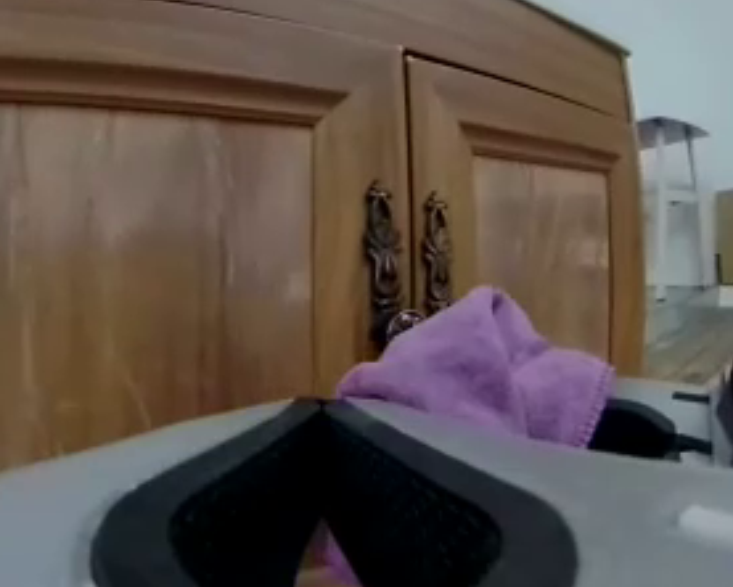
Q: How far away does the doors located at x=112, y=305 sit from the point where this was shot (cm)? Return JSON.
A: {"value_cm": 14.9}
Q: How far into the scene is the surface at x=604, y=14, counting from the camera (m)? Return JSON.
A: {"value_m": 1.972}
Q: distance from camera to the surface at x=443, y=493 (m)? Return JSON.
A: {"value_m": 0.072}
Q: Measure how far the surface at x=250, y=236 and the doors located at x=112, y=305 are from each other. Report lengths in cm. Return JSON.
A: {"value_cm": 6.7}
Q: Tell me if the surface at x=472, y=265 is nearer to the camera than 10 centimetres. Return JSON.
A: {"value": false}
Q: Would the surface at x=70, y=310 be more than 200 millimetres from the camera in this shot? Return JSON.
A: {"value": false}
